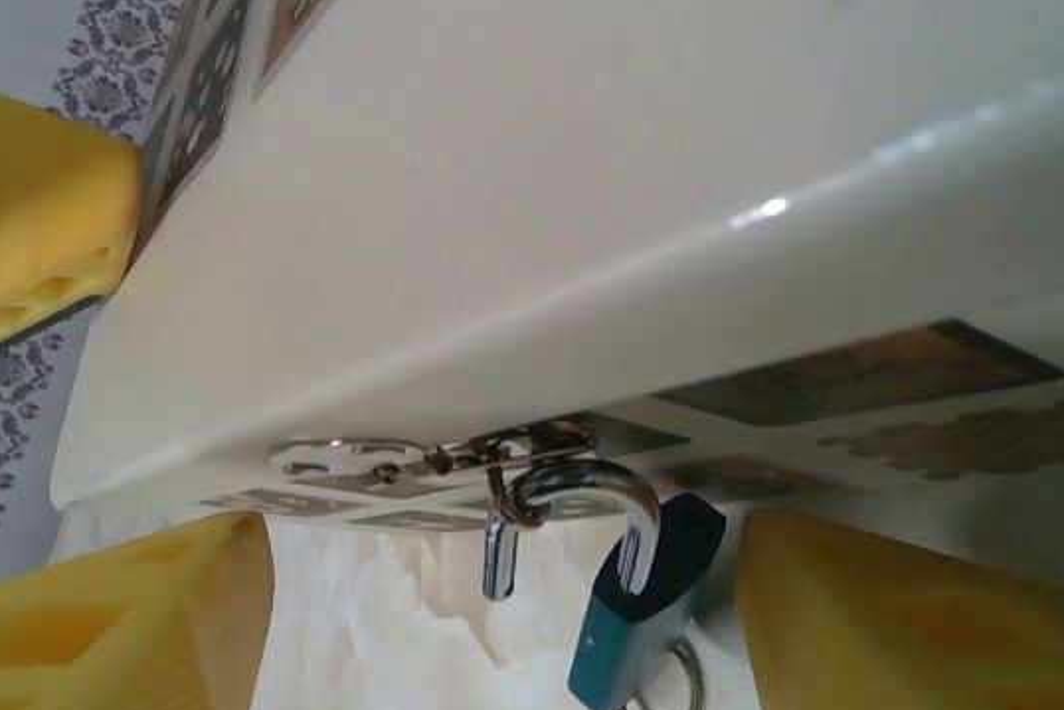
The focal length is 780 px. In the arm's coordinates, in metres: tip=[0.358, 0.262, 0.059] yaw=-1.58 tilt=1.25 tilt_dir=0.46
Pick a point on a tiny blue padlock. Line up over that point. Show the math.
Tiny blue padlock: at (629, 633)
Spot straight below the gripper: (634, 569)
Offset right in the picture ≈ -0.004 m
Offset up in the picture ≈ -0.008 m
Picture right, in the arm's axes = (cos(yaw), sin(yaw)) = (cos(-1.58), sin(-1.58)) = (-0.009, -1.000)
Picture up, in the arm's axes = (-sin(yaw), cos(yaw)) = (1.000, -0.009)
Move = offset right × picture right + offset up × picture up = -0.004 × (-0.009, -1.000) + (-0.008) × (1.000, -0.009) = (-0.008, 0.004) m
New position = tip + move = (0.358, 0.262) + (-0.008, 0.004) = (0.350, 0.266) m
Length of the move = √((-0.008)² + 0.004²) = 0.009 m
Already lined up (within 0.02 m)? 0.009 < 0.02, so yes
